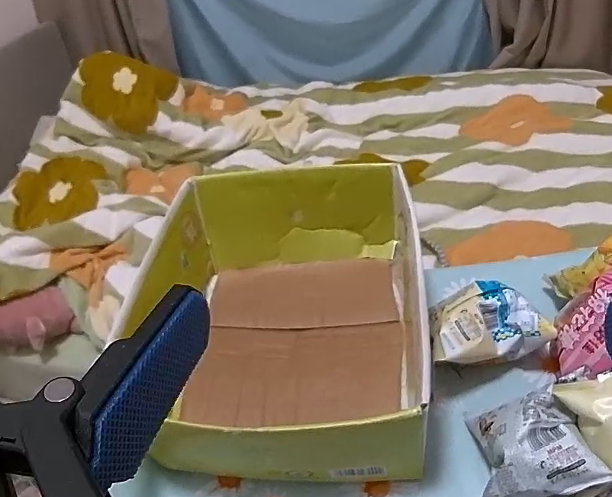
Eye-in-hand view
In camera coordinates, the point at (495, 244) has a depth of 0.79 m.
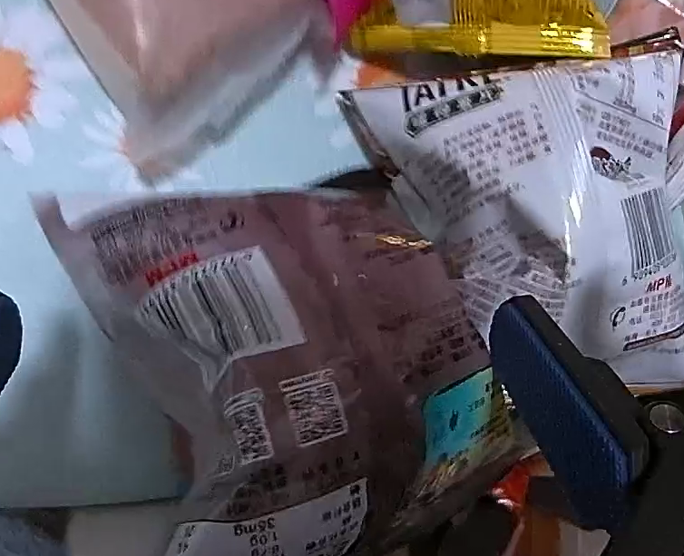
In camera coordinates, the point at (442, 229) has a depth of 0.16 m.
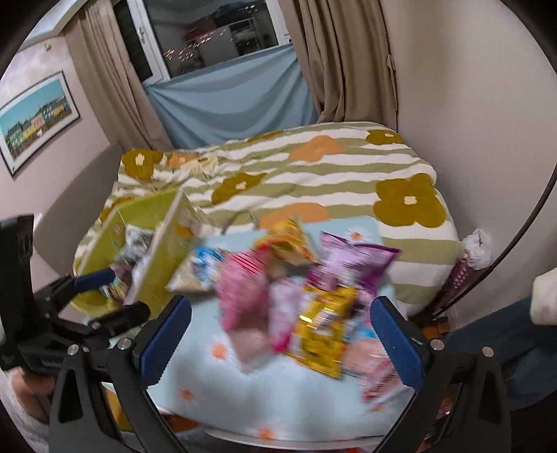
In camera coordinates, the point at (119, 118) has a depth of 1.11 m.
